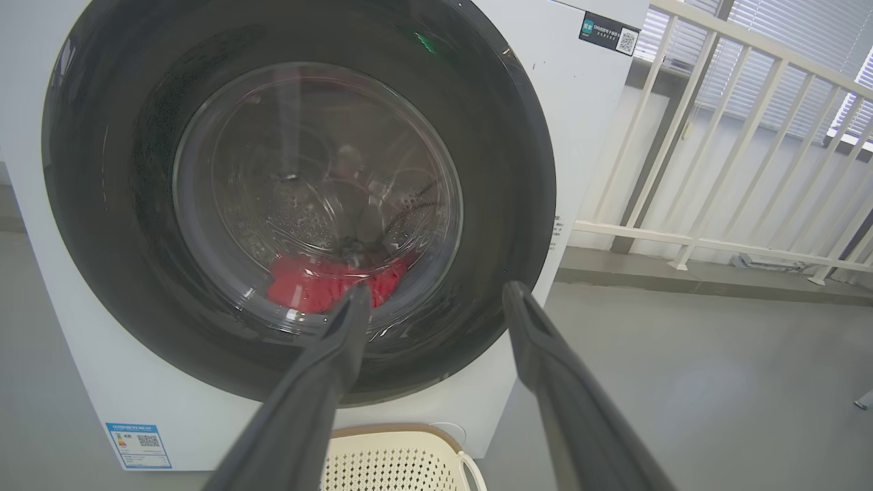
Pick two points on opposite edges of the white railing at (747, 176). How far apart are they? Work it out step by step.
True span ≈ 86.4 cm
Edge pixels: (722, 250), (791, 51)
Span in pixels = √((791 - 722)² + (250 - 51)²) = 211 px
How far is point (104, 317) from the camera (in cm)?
34.8
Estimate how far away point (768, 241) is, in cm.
162.4
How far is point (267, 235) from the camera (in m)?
0.410
